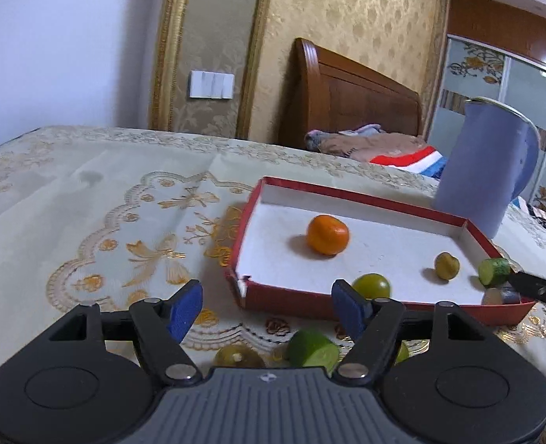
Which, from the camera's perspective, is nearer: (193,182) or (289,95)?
(193,182)

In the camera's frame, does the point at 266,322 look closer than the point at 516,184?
Yes

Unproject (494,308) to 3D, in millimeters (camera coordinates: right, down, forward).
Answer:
(204, 81, 205)

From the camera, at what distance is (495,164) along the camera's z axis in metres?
0.380

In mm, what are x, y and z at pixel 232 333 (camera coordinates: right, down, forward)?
(-28, 77, 192)

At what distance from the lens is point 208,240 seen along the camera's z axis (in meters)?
0.283

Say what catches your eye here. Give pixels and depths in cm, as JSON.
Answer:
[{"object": "yellow-brown fruit", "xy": [447, 266], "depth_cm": 27.4}, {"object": "olive fruit", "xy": [238, 356], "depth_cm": 15.2}, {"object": "wooden headboard", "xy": [349, 95], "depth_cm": 141.9}, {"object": "green fruit", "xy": [371, 286], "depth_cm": 21.7}, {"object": "shallow red box", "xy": [286, 301], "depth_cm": 19.8}]

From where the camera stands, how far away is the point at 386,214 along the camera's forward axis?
373 mm

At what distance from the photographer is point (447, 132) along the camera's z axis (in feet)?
10.203

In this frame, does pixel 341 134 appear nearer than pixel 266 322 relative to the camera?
No

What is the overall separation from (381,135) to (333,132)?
347mm

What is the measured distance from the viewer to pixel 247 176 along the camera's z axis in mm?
450

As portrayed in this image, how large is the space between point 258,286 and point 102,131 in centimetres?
56.8

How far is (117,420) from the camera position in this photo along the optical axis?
0.135ft

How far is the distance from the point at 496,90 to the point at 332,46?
2.732 meters

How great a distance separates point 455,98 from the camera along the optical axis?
2.912 m

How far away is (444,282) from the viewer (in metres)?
0.282

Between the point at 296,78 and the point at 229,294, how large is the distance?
48.53 inches
